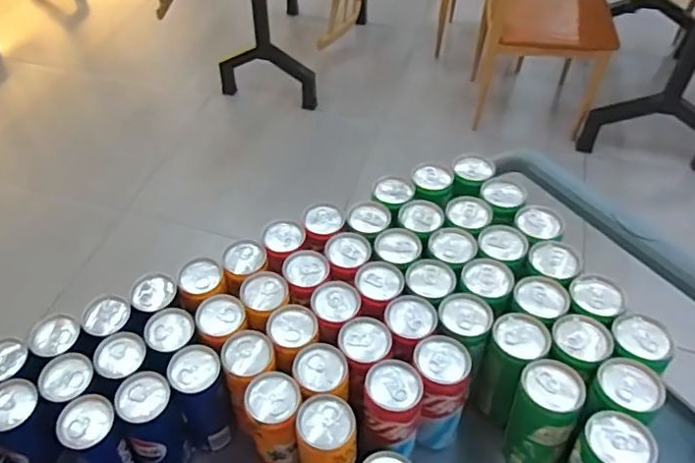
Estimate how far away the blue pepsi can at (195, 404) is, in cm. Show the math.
Endpoints: (188, 346), (211, 451)
True size ≈ 11.8 cm
Size in pixels = √((211 − 188)² + (451 − 346)²) = 107 px
Focal length ≈ 570 px
Depth = focal length × true size ÷ size in pixels = 570 × 11.8 ÷ 107 = 62.9 cm
